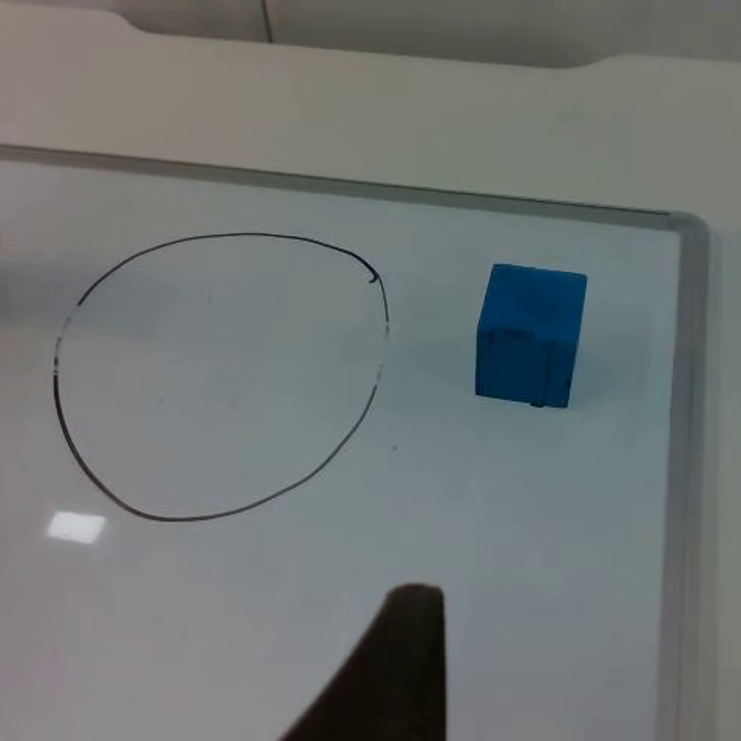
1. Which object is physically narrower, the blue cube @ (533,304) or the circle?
the blue cube
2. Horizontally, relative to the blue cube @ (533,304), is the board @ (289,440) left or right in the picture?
left
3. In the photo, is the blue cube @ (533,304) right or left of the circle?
right
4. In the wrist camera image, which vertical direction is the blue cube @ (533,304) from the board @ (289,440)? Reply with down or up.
up
